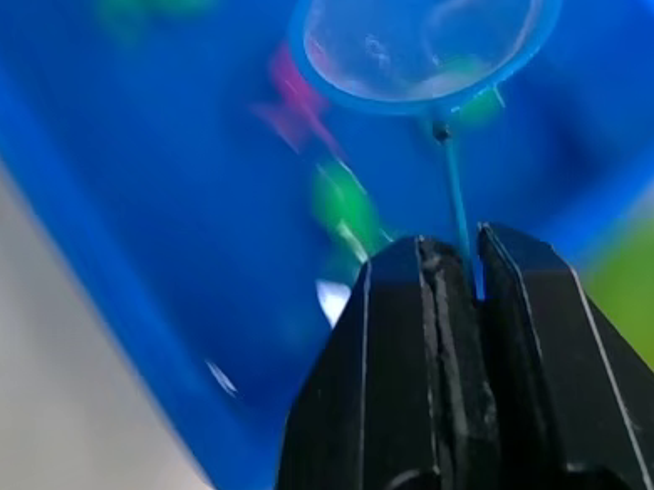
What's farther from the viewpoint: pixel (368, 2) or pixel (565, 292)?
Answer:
I'd go with pixel (368, 2).
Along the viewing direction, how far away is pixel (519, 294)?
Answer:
That's 0.07 m.
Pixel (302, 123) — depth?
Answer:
That's 0.23 m.
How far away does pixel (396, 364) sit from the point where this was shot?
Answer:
Its depth is about 0.06 m.
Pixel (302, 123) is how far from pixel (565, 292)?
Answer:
Close to 0.17 m.
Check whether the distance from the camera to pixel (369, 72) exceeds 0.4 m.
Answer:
No.
